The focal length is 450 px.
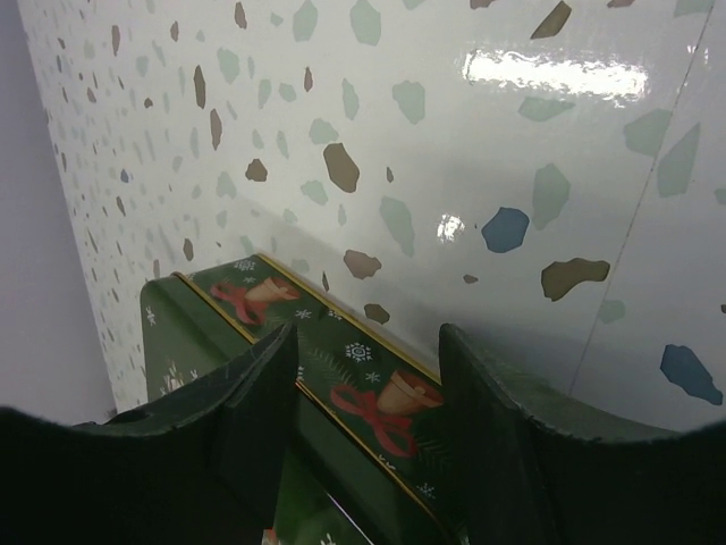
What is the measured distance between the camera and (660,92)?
9.3 centimetres

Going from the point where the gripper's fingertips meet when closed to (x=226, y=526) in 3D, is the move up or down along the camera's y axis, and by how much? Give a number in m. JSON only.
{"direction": "down", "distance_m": 0.026}

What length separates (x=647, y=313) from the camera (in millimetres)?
107

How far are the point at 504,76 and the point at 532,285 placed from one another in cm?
5.7

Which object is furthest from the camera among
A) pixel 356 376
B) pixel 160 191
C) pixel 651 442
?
pixel 160 191

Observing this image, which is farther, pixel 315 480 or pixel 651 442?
pixel 315 480

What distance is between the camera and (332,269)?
0.627ft

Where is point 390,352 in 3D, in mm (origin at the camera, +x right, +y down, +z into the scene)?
(7, 28, 172)

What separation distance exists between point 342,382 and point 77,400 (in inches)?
28.77

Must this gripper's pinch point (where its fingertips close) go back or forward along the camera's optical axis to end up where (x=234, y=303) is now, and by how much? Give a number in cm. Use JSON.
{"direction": "forward", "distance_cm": 3.9}

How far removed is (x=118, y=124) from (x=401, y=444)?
0.323 meters

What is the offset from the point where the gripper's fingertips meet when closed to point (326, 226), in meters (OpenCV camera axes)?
(-0.018, -0.040, 0.037)

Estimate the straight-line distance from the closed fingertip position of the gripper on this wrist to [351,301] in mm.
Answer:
41

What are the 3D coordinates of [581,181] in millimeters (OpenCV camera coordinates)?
(52, -24, 109)

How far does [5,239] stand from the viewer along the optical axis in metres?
0.549

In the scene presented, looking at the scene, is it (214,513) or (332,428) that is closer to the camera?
(214,513)

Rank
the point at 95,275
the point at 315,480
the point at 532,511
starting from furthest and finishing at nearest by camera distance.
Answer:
the point at 95,275, the point at 315,480, the point at 532,511

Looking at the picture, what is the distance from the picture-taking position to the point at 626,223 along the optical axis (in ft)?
0.343

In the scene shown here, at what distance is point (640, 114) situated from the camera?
9.7 cm

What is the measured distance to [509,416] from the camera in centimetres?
7.4

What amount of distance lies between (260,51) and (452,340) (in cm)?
14.4

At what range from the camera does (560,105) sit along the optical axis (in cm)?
10.8

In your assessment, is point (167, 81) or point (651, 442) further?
point (167, 81)

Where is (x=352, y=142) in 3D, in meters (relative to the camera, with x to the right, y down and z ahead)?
(-0.007, -0.050, 0.162)

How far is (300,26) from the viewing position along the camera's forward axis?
0.164 meters

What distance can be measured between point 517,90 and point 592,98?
0.063 ft

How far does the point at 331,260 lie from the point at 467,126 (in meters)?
0.085
